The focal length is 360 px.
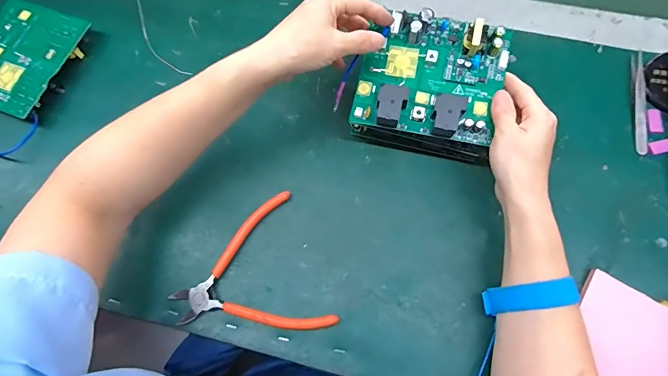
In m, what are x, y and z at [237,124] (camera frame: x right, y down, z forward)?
(-0.104, -0.068, 0.387)

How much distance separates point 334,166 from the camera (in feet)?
1.243

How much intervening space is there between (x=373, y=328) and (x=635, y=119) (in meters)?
0.342

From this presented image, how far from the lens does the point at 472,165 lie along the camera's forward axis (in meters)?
0.368

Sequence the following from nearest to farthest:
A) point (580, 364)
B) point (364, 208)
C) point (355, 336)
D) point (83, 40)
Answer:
point (580, 364), point (355, 336), point (364, 208), point (83, 40)

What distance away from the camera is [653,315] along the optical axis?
1.038 ft

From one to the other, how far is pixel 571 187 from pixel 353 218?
22.0 centimetres

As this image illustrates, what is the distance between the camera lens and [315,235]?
35.5 centimetres

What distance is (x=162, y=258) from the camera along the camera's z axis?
0.348 metres

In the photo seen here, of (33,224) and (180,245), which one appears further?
(180,245)

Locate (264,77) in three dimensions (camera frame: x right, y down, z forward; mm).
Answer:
(-53, -85, 278)

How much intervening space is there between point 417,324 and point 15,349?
11.22 inches

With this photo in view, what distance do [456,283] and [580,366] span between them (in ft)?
0.358

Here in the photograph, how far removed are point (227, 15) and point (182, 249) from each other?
0.282m

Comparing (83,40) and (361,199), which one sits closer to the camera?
(361,199)

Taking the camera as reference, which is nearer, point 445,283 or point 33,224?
point 33,224

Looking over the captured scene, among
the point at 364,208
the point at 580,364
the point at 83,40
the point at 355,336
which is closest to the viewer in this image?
the point at 580,364

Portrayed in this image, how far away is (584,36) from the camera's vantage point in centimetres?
40.3

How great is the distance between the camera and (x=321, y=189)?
372 mm

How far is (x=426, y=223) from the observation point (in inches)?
13.94

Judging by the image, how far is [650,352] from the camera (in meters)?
0.308

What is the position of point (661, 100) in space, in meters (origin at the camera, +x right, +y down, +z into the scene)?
(0.336, -0.090, 0.370)

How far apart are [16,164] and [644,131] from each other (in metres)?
0.655
